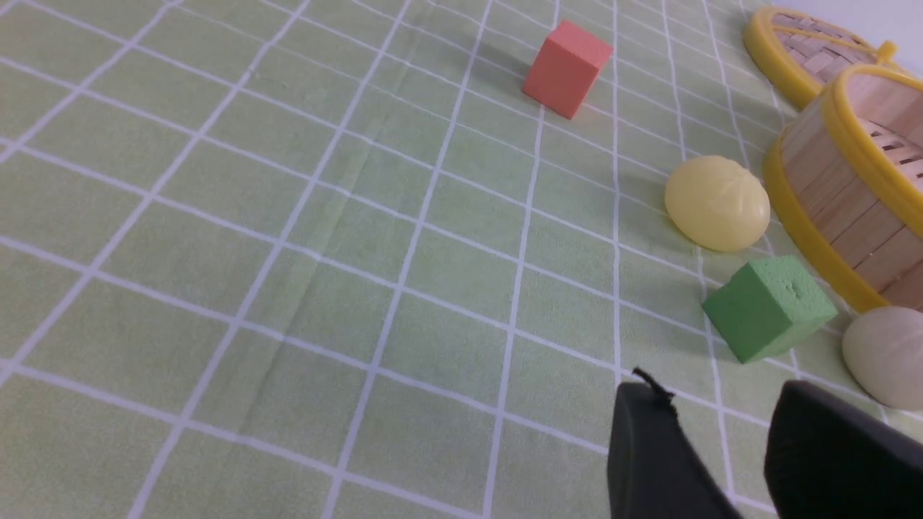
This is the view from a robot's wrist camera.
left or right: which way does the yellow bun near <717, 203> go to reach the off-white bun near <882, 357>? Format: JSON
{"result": "right"}
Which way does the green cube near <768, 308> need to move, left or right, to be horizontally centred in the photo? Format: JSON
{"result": "left"}
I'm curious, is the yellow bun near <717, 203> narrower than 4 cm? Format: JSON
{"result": false}
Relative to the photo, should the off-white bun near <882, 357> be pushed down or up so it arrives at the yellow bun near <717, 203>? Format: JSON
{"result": "up"}
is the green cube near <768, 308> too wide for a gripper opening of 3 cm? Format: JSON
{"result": true}
